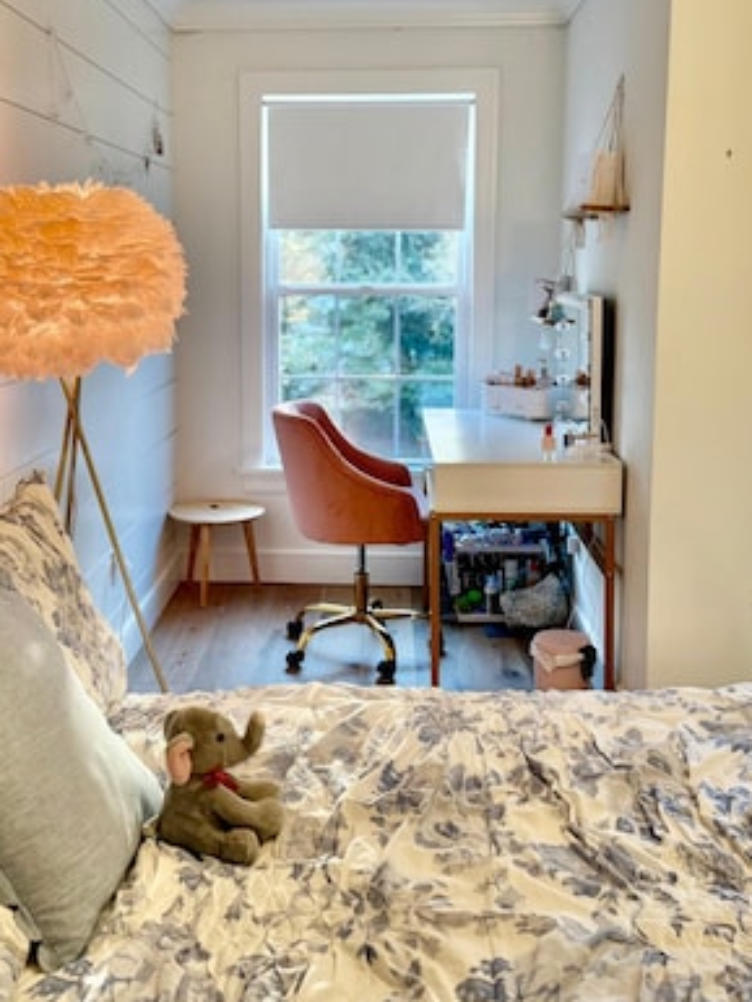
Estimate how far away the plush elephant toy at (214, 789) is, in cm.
153.9
